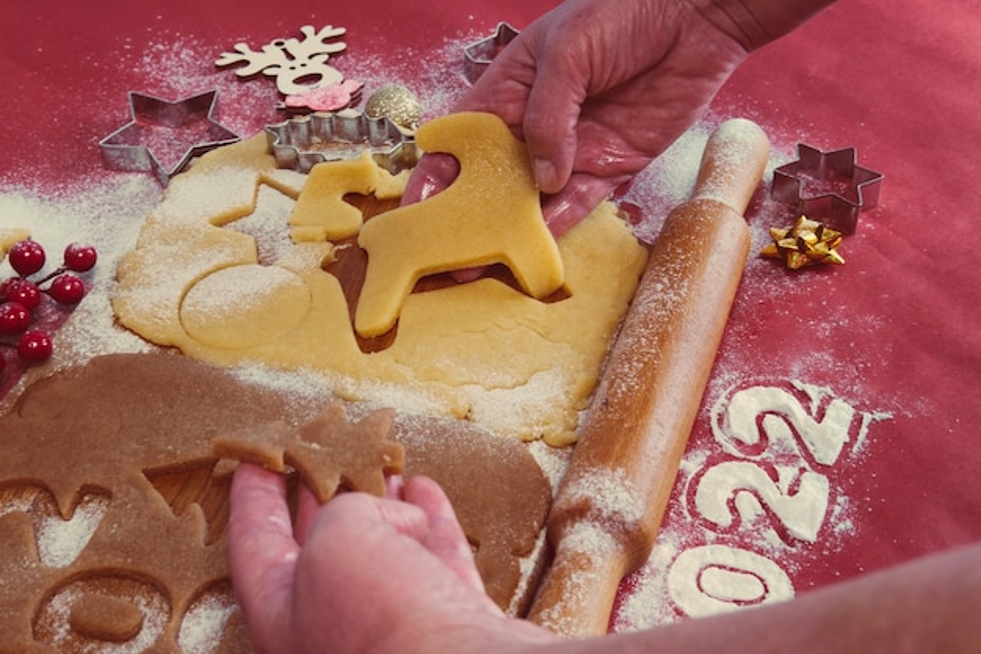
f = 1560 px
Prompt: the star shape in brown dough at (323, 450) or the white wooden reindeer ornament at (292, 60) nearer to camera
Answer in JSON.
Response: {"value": "star shape in brown dough"}

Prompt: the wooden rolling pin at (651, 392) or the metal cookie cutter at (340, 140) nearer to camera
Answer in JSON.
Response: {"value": "wooden rolling pin"}

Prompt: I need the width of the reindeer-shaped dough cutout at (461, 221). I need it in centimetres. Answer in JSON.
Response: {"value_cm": 10.4}

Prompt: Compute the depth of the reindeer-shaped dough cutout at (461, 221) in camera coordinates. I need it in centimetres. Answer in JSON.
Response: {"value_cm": 80.3}

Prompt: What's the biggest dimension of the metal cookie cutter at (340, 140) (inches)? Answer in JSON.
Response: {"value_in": 3.4}

